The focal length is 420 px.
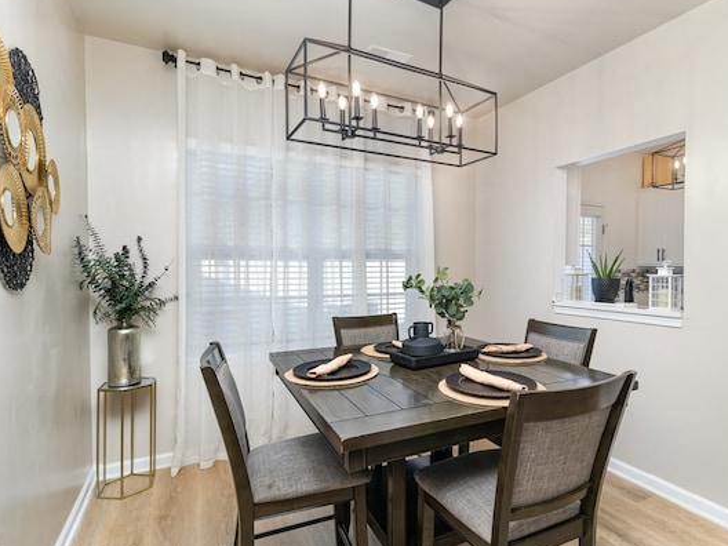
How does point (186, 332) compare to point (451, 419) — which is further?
point (186, 332)

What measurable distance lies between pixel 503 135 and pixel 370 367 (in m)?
2.58

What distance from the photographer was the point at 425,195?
134 inches

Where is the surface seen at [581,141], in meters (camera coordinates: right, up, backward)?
(1.49, 0.90, -2.79)

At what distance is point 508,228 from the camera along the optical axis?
11.4ft

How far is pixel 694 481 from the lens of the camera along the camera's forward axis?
85.2 inches

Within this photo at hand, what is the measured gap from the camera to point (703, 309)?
2121 mm

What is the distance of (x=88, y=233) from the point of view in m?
2.62

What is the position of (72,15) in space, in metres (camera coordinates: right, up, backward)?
(-1.56, 1.38, -2.38)

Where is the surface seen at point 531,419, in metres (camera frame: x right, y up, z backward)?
(0.45, -0.39, -1.09)

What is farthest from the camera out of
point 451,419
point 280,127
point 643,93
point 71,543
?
point 280,127

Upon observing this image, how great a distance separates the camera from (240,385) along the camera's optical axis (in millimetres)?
2904

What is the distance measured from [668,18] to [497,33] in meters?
0.92

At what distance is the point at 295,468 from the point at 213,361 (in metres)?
0.51

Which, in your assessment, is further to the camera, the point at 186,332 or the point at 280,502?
the point at 186,332

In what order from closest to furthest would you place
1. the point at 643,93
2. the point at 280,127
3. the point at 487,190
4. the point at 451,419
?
the point at 451,419, the point at 643,93, the point at 280,127, the point at 487,190

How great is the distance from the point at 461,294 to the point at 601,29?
6.01ft

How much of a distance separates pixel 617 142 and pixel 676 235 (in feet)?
7.95

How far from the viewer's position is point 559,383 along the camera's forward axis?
5.46 feet

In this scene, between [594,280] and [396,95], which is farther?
[396,95]

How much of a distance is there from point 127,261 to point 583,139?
302cm

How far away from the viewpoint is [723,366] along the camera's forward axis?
2041 mm

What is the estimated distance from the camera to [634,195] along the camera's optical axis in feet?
14.7
